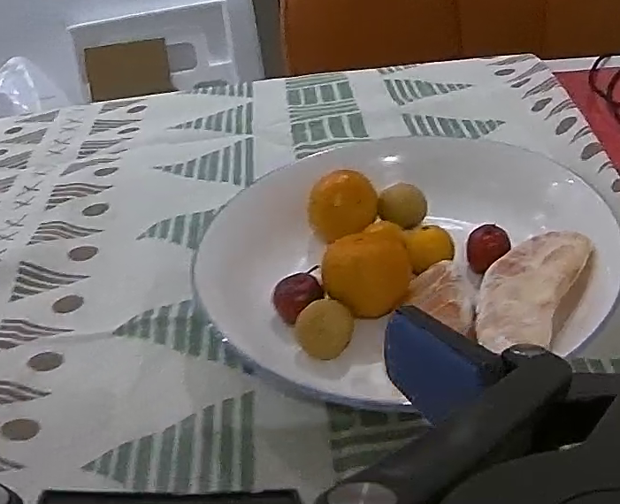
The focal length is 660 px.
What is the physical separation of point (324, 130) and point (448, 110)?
0.332 ft

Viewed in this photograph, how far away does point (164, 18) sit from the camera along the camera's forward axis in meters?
1.729

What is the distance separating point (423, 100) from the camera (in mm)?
519

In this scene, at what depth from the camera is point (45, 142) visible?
0.555 m

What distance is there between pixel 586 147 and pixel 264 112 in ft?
0.883

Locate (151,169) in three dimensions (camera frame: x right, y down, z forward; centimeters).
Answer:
(-11.6, -6.0, 47.4)

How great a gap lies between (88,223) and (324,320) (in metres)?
0.206

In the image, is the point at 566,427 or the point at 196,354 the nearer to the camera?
the point at 566,427

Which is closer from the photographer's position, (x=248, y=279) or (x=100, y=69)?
(x=248, y=279)

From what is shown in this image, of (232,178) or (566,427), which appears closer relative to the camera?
(566,427)

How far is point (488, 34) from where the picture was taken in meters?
0.834

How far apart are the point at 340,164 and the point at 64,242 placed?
0.600 ft

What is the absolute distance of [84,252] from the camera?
15.70 inches

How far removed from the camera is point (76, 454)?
0.268 metres

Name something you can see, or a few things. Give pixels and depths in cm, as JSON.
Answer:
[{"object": "white plate", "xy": [585, 204], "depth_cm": 32.3}]

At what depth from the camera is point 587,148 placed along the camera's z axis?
39.8 cm

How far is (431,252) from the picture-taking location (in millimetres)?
332

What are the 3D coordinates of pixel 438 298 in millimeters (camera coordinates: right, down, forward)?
(59, 22, 298)
